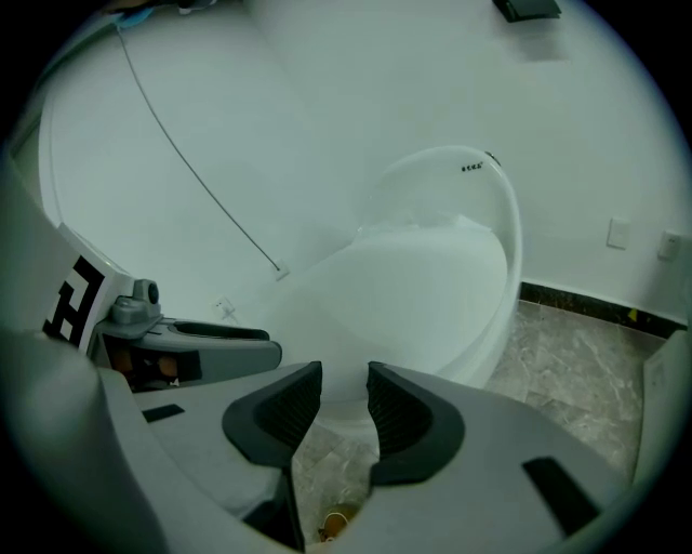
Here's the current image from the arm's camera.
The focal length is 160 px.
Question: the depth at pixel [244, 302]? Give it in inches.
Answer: 28.7

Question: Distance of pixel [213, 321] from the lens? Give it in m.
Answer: 0.647

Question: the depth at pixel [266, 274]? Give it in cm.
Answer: 77.4

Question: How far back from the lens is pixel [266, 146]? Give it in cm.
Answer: 65.2

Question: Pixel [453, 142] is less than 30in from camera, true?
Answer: Yes

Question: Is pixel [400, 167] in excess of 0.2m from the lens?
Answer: Yes

